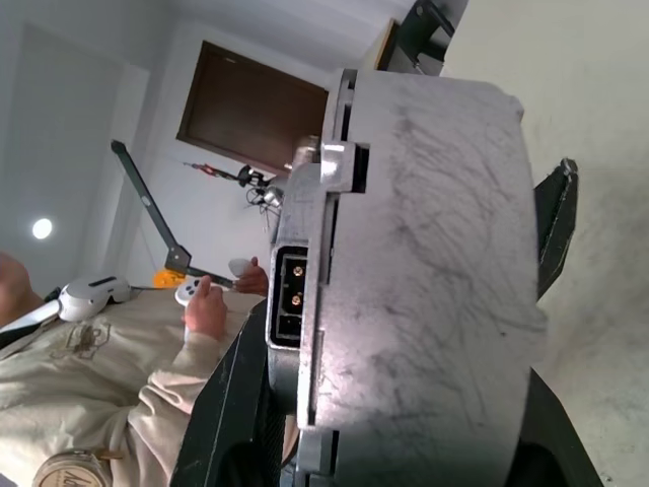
depth at the motor housing at <426, 275> (m) ... 0.057
point-to-point distance the motor housing at <426, 275>–the surface at <281, 401> (m) ... 0.034
lens-to-surface at <370, 177> distance (m) ... 0.060
camera range to the surface at <325, 186> (m) ... 0.060
the surface at <281, 401> camera depth (m) ... 0.069
distance from the surface at <615, 387> to the surface at <476, 465> (m) ... 0.163
the surface at <524, 191> depth estimate (m) ... 0.057
depth to the surface at <476, 465> (m) ... 0.056
